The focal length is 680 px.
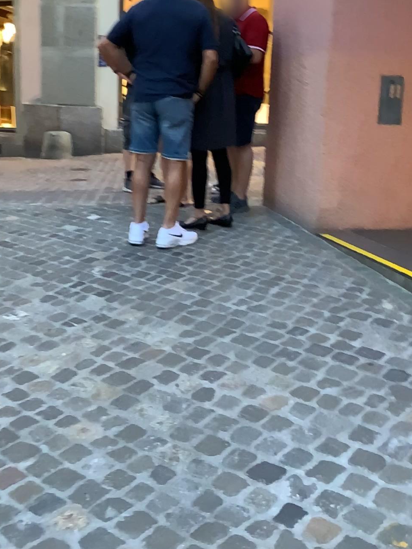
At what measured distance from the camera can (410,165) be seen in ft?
14.8

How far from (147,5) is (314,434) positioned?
275 cm

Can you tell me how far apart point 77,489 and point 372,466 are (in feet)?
2.79

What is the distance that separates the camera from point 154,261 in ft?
12.6

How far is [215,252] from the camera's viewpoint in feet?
13.1

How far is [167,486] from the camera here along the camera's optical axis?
78.6 inches

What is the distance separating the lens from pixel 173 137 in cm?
433

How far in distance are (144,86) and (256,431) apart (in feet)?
7.96

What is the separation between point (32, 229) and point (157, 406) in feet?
8.15

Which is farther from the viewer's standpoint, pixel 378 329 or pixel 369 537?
pixel 378 329

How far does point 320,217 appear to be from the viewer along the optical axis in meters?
4.43

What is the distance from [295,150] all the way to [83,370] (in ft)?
8.44

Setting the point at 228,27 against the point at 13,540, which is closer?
the point at 13,540

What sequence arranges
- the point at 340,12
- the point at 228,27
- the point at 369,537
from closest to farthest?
the point at 369,537 → the point at 340,12 → the point at 228,27

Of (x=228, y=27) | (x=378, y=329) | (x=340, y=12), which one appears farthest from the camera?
(x=228, y=27)

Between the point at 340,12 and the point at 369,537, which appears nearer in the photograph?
the point at 369,537

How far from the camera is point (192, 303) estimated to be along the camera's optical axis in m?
3.26

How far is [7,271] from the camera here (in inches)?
149

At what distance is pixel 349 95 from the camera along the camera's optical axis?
4.28m

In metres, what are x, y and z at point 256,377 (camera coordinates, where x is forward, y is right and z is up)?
(2.58, 0.19, -0.38)

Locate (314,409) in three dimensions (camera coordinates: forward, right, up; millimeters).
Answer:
(2360, 363, -450)

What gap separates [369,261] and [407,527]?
2076 mm

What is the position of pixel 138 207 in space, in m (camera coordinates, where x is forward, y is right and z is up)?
(4.28, -0.43, 0.42)
